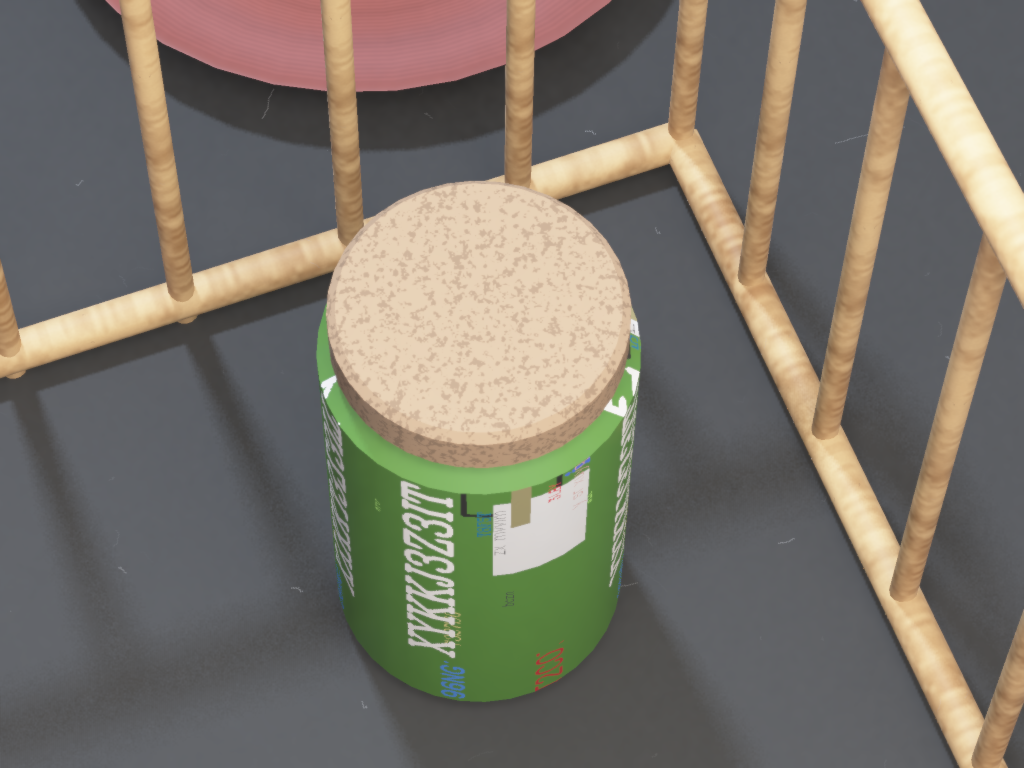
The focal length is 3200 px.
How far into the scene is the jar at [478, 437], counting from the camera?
The camera is 699 mm from the jar at [478, 437].
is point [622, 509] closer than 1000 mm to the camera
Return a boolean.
True
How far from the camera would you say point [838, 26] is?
I'd say 926 mm.
